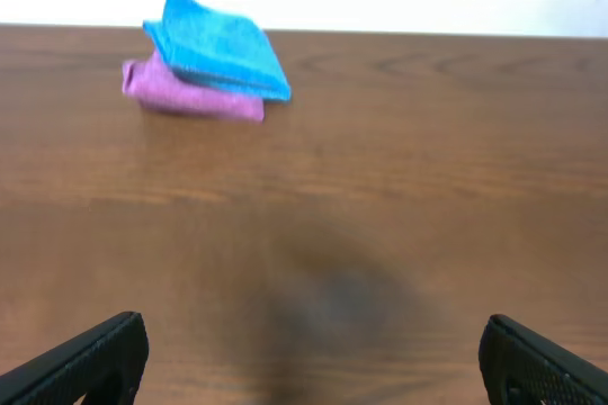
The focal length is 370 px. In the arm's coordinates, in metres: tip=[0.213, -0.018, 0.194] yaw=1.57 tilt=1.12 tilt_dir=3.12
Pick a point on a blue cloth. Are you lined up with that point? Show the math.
Blue cloth: at (215, 51)
Going straight down, the gripper lands: below the picture
Error right in the picture ≈ -0.104 m
Error up in the picture ≈ 0.368 m
Picture right, in the arm's axes = (cos(yaw), sin(yaw)) = (cos(1.57), sin(1.57)) = (0.001, 1.000)
Picture up, in the arm's axes = (-sin(yaw), cos(yaw)) = (-1.000, 0.001)
Move = error right · picture right + error up · picture up = -0.104 · (0.001, 1.000) + 0.368 · (-1.000, 0.001) = (-0.368, -0.104) m
Target = tip + move = (0.213, -0.018) + (-0.368, -0.104) = (-0.155, -0.122) m
Distance to move = √((-0.368)² + (-0.104)²) = 0.382 m
Lined up (within 0.02 m)? 0.382 ≥ 0.02, so no
